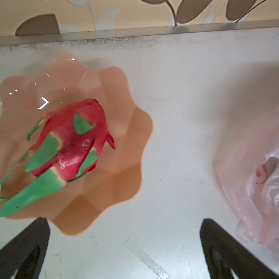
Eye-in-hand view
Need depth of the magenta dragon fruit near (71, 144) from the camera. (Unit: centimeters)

Looks like 18.8 cm.

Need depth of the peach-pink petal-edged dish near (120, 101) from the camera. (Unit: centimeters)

Looks like 26.5 cm.

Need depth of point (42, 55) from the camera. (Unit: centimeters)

Looks like 30.5 cm.

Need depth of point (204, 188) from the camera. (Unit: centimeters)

Looks like 30.6 cm.

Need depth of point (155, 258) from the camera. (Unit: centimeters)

Looks like 26.8 cm.

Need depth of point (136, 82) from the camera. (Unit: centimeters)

Looks like 32.6 cm.

